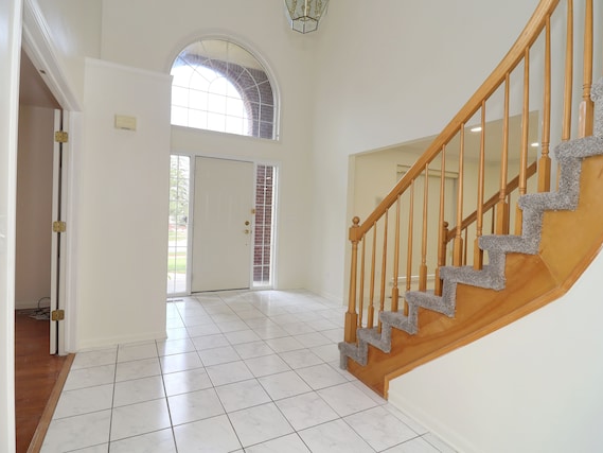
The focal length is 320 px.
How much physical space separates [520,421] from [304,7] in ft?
9.77

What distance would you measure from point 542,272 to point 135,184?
2.86 meters

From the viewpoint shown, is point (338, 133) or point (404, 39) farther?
point (338, 133)

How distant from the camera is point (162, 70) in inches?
161

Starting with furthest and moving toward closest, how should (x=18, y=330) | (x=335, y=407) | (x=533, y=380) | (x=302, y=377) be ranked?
(x=18, y=330) → (x=302, y=377) → (x=335, y=407) → (x=533, y=380)

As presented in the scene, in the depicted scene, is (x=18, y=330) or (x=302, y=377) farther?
(x=18, y=330)

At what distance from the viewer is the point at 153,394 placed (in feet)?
6.78

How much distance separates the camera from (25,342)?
271 centimetres

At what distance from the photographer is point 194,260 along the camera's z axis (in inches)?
176

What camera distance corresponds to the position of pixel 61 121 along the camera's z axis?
2.46 m

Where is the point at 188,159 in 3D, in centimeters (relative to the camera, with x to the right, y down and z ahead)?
(-155, -91, 436)

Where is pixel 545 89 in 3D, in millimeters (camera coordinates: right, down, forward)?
(1080, -608, 1496)

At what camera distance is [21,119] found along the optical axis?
3561 mm

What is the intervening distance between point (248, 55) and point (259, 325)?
3.78 meters

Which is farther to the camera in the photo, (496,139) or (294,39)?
(294,39)

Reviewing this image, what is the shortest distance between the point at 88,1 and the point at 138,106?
3.56ft

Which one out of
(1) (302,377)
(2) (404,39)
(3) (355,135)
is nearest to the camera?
(1) (302,377)

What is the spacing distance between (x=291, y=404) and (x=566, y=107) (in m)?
2.10

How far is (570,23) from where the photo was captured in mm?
1461

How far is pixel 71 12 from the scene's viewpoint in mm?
2245

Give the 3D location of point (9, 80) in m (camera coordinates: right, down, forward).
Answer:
(-1.04, -0.52, 1.11)

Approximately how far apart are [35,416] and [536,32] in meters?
3.21

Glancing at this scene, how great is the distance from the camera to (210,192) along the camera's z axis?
4.51 m
